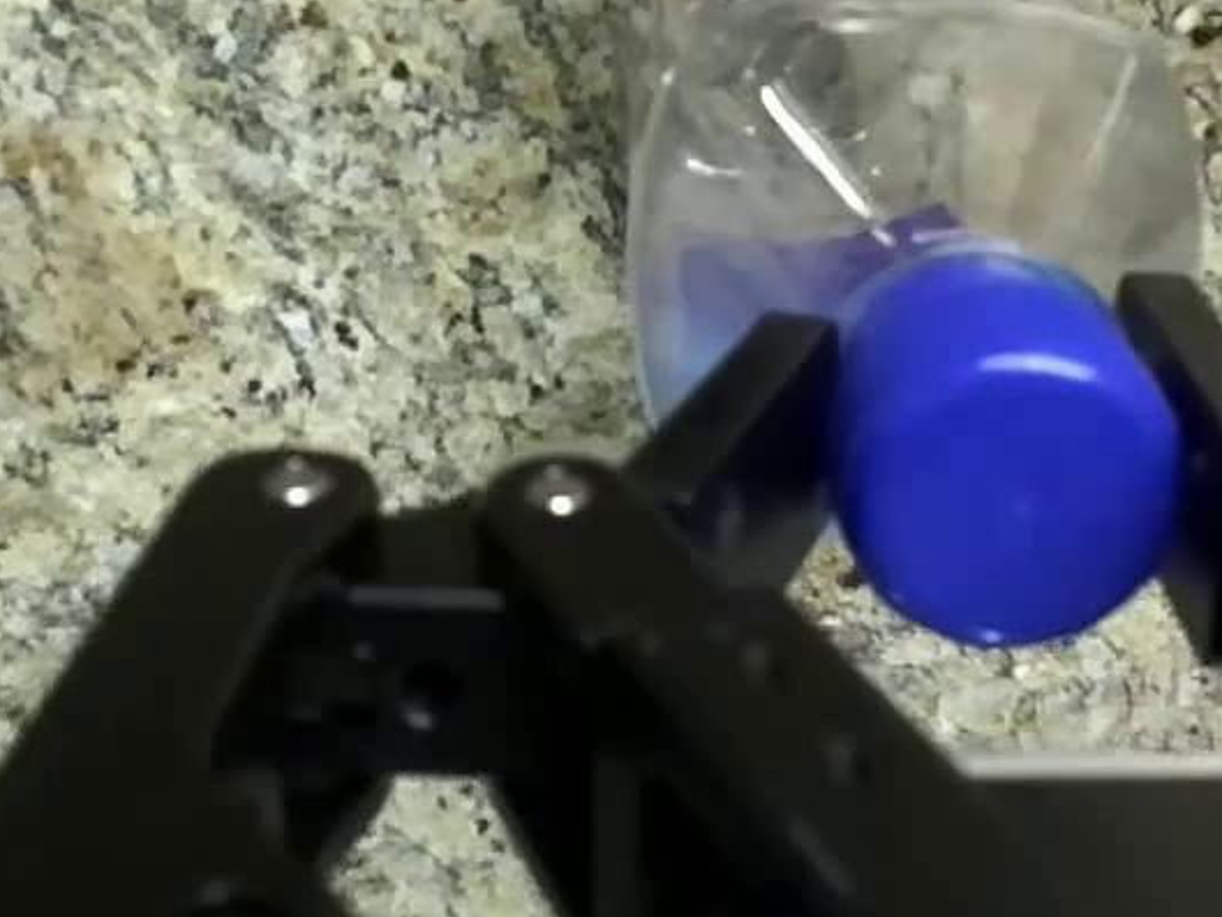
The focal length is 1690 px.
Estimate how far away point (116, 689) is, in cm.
10.0
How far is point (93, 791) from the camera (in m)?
0.09
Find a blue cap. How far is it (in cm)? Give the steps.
Pixel: (1008, 421)
Edges: (993, 644), (1017, 259)
Apparent span = sqrt((1017 - 993)**2 + (644 - 259)**2) = 386 px
True span ~ 3.3 cm
Depth = focal length * true span / apparent span = 1690 * 3.3 / 386 = 14.4 cm
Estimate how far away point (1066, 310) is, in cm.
14.3
